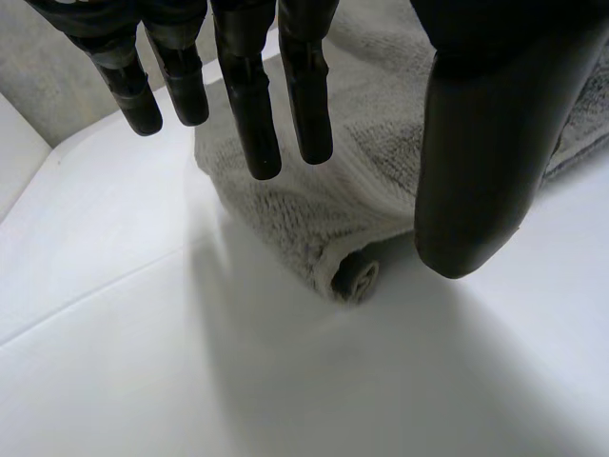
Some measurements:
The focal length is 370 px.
Query: Determine whether the spot at [133, 160] is positioned farther from the camera than the spot at [137, 282]. Answer yes or no.
Result: Yes
Query: I want to know how far the spot at [171, 146] is from the camera. Round it.
Result: Approximately 37 cm
Query: Please determine how far apart the spot at [84, 192] and the spot at [60, 249] are. Round it.
Result: Approximately 9 cm
Query: Work out which of the spot at [60, 249] and the spot at [49, 87] is closer to the camera.
Result: The spot at [60, 249]
Query: distance camera the spot at [124, 308]
Round it.
Result: Approximately 20 cm
